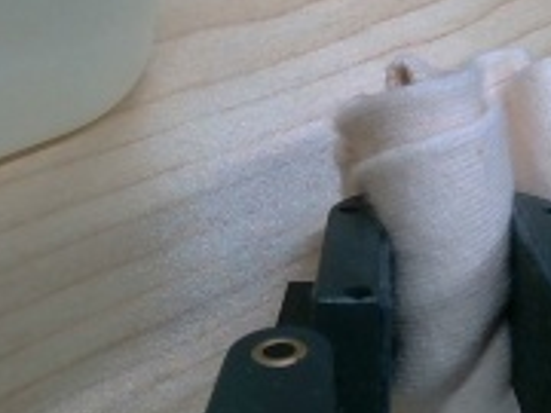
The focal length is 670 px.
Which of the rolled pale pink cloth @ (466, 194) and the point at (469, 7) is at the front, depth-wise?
Should be the rolled pale pink cloth @ (466, 194).

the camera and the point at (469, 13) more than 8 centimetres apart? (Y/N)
Y

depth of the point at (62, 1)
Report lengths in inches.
3.8 inches.

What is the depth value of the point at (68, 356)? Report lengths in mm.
That's 111 millimetres.

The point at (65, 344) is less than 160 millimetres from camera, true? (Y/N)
Y

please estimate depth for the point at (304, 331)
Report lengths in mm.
The depth is 73 millimetres.

